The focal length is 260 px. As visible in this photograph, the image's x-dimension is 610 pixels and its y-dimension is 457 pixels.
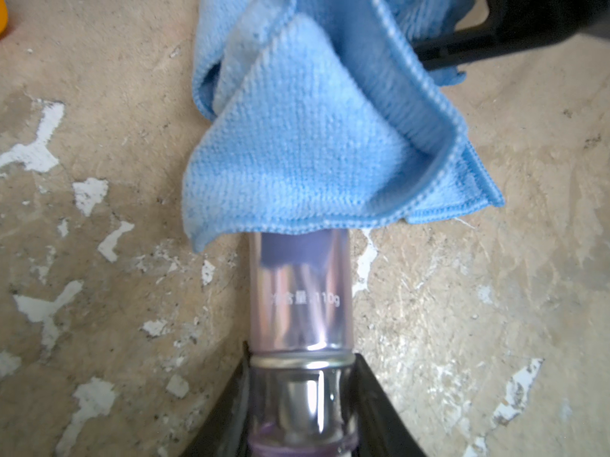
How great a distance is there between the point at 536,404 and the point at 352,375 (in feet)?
0.32

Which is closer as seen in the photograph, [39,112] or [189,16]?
[39,112]

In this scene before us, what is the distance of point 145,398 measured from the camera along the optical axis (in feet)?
0.31

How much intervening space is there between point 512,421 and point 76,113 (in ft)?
0.75

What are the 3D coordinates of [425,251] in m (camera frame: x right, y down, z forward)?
(0.058, 0.010, 0.122)

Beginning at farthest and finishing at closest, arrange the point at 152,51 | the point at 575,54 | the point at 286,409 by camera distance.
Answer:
the point at 575,54
the point at 152,51
the point at 286,409

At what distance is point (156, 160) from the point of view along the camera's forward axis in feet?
0.38

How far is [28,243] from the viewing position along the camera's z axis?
100mm

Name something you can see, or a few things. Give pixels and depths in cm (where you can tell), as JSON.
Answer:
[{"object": "blue cloth", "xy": [310, 150], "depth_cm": 7.4}, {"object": "toothpaste tube", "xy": [299, 293]}]

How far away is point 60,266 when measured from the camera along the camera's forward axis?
10.0 centimetres

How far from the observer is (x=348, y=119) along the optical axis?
0.07 m

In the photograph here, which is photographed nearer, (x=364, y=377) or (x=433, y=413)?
(x=364, y=377)

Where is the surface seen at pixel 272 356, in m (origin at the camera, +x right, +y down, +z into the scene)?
(-0.009, 0.034, 0.074)

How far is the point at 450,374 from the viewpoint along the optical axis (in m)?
0.11

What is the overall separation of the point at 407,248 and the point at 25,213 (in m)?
0.16

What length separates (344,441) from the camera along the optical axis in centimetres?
6.8

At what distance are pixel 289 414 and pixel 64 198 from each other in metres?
0.12

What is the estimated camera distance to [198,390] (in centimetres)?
9.6
